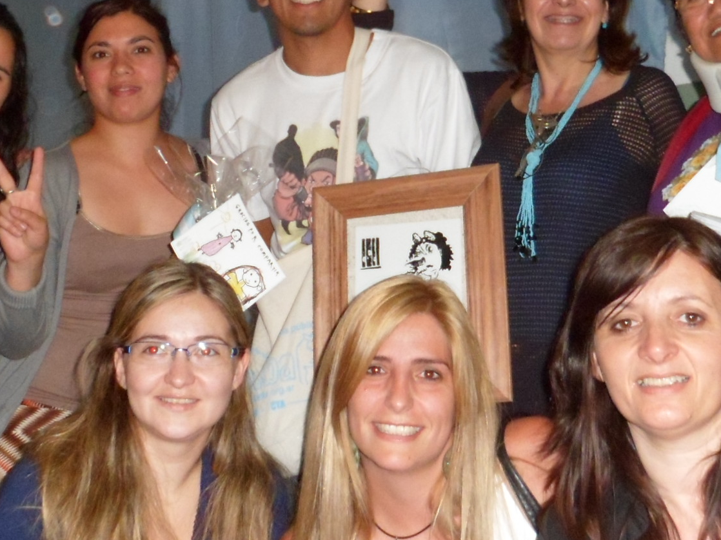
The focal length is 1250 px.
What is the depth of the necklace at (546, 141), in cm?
214.0
